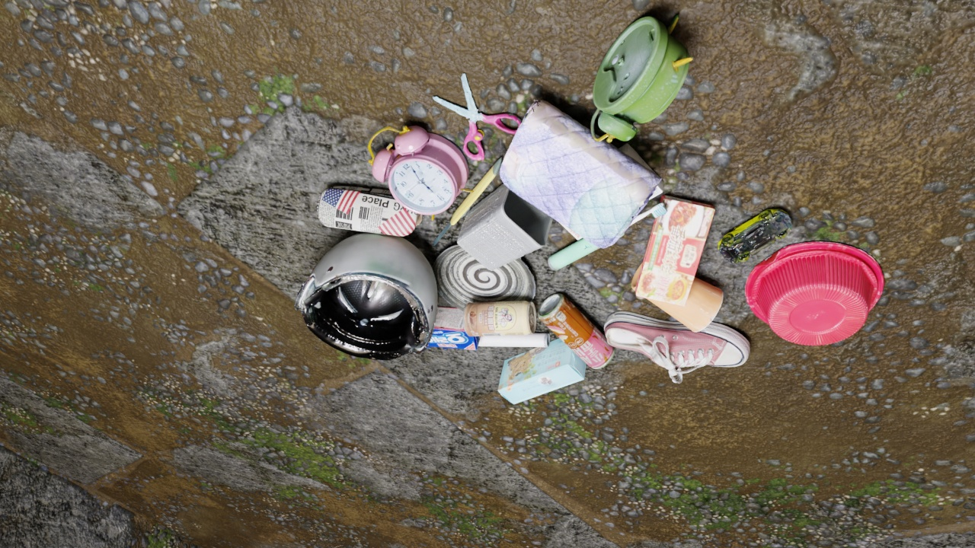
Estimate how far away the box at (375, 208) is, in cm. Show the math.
Edges: (318, 203), (421, 216)
Physical size ~ 16.3 cm
Size in the image = sqrt((421 - 318)**2 + (216 - 203)**2) = 104 px
Focal length ~ 700 px
Distance = focal length * physical size / size in the image = 700 * 16.3 / 104 = 109.7 cm
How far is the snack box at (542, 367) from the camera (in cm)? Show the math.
Edges: (497, 390), (582, 360)
Physical size ~ 16.6 cm
Size in the image = sqrt((582 - 497)**2 + (390 - 360)**2) = 90 px
Distance = focal length * physical size / size in the image = 700 * 16.6 / 90 = 129.1 cm
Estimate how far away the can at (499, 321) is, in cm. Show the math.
Edges: (463, 319), (536, 317)
Physical size ~ 12.4 cm
Size in the image = sqrt((536 - 463)**2 + (319 - 317)**2) = 73 px
Distance = focal length * physical size / size in the image = 700 * 12.4 / 73 = 118.9 cm
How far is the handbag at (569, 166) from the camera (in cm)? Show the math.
Edges: (515, 133), (638, 214)
Physical size ~ 19.7 cm
Size in the image = sqrt((638 - 515)**2 + (214 - 133)**2) = 147 px
Distance = focal length * physical size / size in the image = 700 * 19.7 / 147 = 93.8 cm
